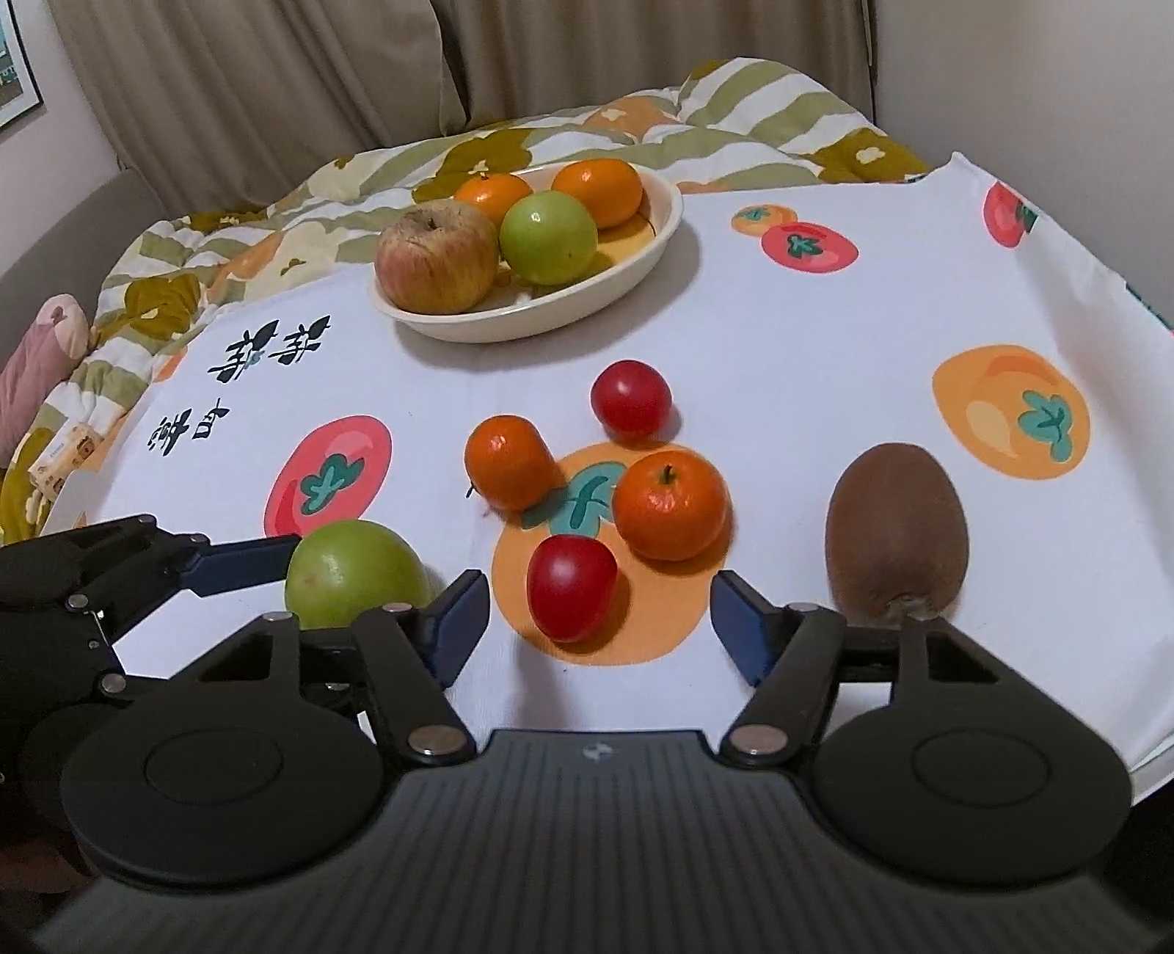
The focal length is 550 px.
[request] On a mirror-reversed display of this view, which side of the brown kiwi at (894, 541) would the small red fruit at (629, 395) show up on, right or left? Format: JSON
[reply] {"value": "right"}
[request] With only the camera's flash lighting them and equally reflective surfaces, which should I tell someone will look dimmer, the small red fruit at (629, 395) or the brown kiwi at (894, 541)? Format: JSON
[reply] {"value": "the small red fruit"}
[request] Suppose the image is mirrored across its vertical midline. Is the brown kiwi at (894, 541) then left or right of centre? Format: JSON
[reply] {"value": "left"}
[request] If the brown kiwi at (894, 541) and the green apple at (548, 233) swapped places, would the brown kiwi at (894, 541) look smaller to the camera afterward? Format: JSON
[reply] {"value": "yes"}
